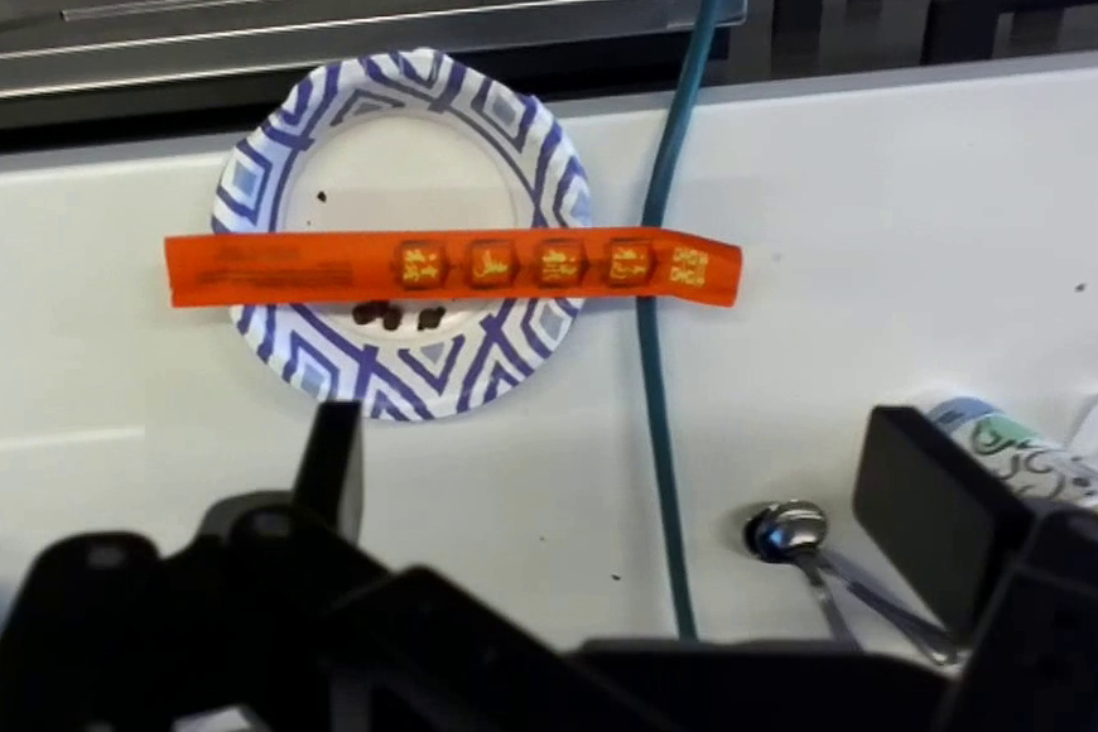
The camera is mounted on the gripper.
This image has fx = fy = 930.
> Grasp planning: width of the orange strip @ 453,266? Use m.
0.027 m
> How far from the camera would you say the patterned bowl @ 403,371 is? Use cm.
40.1 cm
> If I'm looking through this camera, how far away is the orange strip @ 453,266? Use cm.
36.3 cm
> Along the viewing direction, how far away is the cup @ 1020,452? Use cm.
38.0 cm
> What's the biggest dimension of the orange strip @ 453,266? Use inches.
9.0 in
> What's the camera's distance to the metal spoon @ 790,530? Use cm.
44.7 cm
